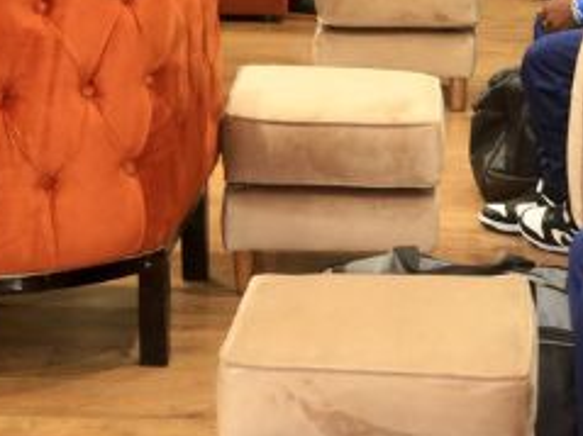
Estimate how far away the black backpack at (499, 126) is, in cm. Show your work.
Edge pixels: (493, 75), (517, 198)
True span ≈ 27.9 cm
Apparent span = √((517 − 493)² + (198 − 75)²) = 125 px
Focal length ≈ 2510 px
Distance from the camera = focal length × true span / apparent span = 2510 × 27.9 / 125 = 560.2 cm
